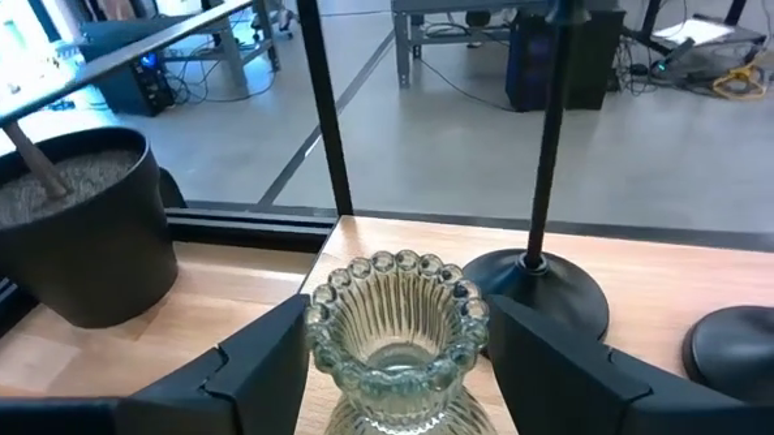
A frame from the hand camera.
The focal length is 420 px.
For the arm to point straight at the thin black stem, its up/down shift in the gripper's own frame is 3.7 cm up.
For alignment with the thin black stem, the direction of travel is right.
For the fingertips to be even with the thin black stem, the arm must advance 4.9 cm.
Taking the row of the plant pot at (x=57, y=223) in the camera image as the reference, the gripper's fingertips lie below it.
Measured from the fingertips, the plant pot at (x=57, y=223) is 20.9 cm away.
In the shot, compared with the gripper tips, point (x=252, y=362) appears lower.
